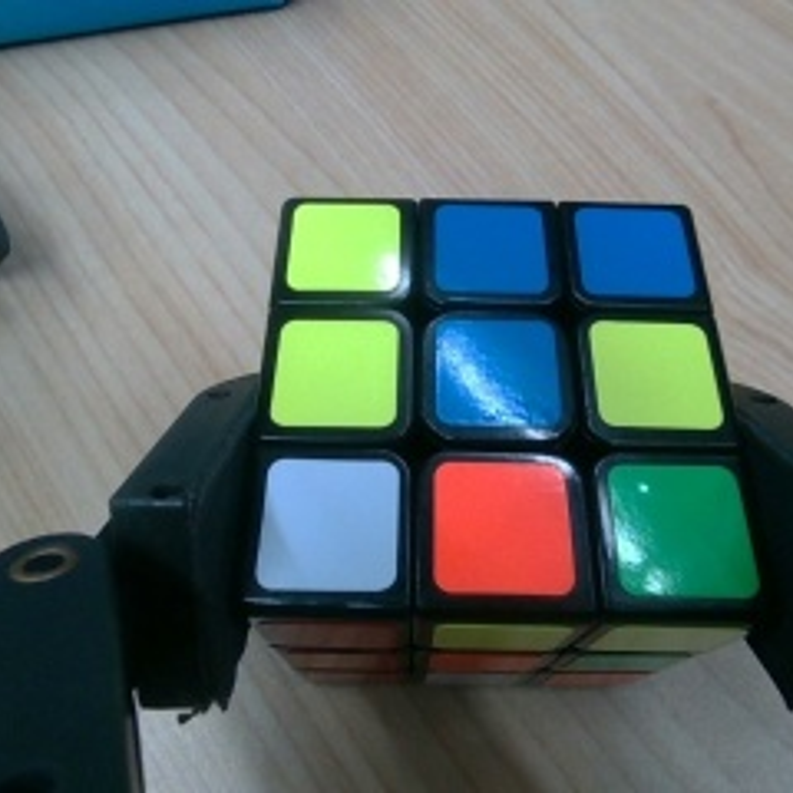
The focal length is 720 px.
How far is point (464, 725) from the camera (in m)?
0.119
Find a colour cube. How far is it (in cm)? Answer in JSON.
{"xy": [500, 536], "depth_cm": 7.4}
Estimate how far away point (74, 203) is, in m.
0.167
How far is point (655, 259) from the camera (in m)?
0.090
